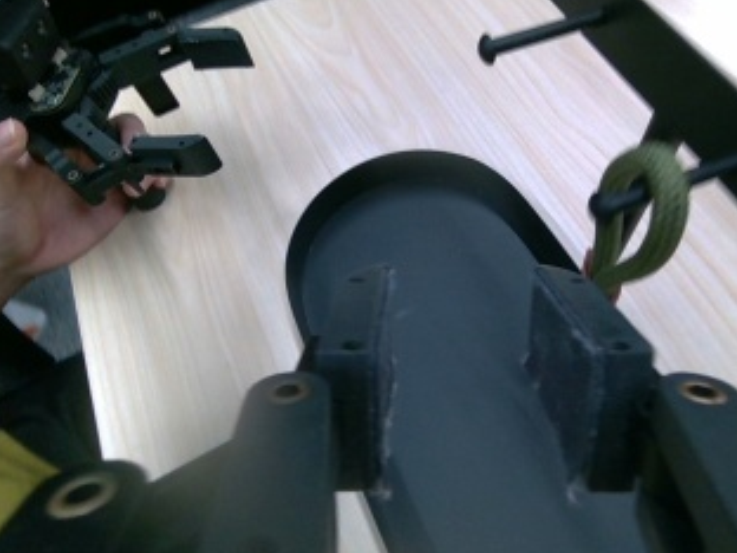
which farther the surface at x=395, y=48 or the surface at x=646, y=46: the surface at x=395, y=48
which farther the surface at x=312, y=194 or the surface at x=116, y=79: the surface at x=312, y=194
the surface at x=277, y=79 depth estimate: 42.4 centimetres
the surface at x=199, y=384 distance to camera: 31.4 centimetres
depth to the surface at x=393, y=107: 39.3 centimetres
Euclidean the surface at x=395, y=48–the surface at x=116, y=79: 21.4 centimetres
